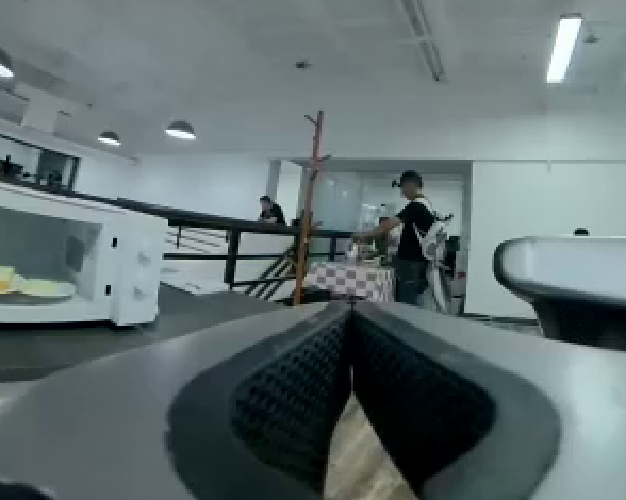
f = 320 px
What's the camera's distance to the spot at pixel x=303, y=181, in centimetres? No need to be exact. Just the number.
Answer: 567
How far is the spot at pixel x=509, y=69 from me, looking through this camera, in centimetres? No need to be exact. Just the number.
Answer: 348
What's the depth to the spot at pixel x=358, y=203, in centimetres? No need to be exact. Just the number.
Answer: 559
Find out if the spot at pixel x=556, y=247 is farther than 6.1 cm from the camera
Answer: yes
